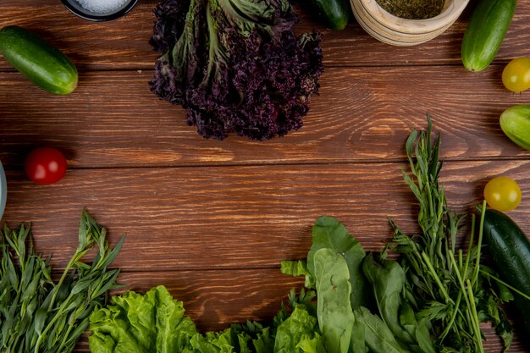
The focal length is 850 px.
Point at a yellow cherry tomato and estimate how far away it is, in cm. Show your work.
Pixel: (502, 194)
Edge pixels: (486, 185), (520, 202)
Size in the image = sqrt((520 - 486)^2 + (202 - 185)^2) = 38 px
Real size: about 3.4 cm
Distance from the camera = focal length * real size / size in the image = 850 * 3.4 / 38 = 76.1 cm
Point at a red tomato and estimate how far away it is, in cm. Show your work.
Pixel: (46, 165)
Edge pixels: (24, 166), (65, 165)
Size in the image = sqrt((65 - 24)^2 + (166 - 165)^2) = 41 px
Real size: about 3.6 cm
Distance from the camera = focal length * real size / size in the image = 850 * 3.6 / 41 = 74.6 cm
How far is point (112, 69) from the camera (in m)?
0.778
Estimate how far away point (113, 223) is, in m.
0.780
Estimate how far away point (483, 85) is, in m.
0.785
